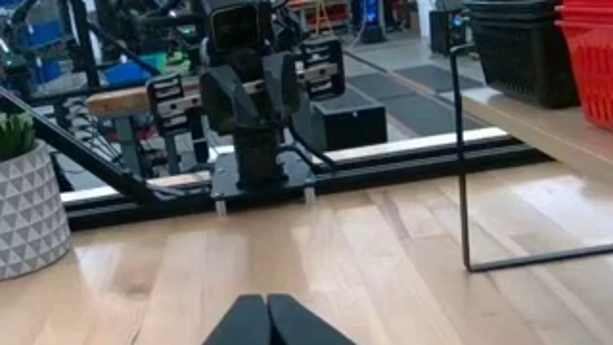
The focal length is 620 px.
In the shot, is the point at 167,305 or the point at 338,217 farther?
the point at 338,217

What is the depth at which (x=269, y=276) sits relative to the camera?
55.6 centimetres

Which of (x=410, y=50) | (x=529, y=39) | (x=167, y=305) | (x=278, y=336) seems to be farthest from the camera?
(x=410, y=50)

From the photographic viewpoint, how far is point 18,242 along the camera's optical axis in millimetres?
623

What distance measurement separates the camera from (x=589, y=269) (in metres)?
0.509

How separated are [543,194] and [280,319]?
0.637 m

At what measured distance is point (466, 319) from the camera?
456 millimetres

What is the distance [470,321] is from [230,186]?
37.5 centimetres

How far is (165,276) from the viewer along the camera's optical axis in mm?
580

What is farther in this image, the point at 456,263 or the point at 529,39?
the point at 456,263

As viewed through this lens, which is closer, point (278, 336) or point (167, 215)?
point (278, 336)

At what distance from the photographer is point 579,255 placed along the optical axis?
533 millimetres

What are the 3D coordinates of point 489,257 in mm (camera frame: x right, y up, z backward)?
(151, -73, -546)

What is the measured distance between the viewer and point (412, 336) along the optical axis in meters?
0.438

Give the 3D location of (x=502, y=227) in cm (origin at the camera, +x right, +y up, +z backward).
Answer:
(17.9, -5.2, -60.7)

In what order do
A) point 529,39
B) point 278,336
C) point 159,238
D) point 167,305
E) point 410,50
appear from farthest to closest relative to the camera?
point 410,50
point 159,238
point 167,305
point 529,39
point 278,336

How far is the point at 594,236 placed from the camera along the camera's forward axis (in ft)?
1.857

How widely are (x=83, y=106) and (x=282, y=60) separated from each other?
63.32 inches

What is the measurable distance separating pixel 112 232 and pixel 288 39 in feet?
1.012

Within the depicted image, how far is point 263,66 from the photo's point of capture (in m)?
0.596

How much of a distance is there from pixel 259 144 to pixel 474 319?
353mm

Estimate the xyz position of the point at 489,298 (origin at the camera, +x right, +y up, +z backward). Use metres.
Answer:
(0.134, -0.094, -0.480)

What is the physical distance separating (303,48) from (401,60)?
4138 millimetres
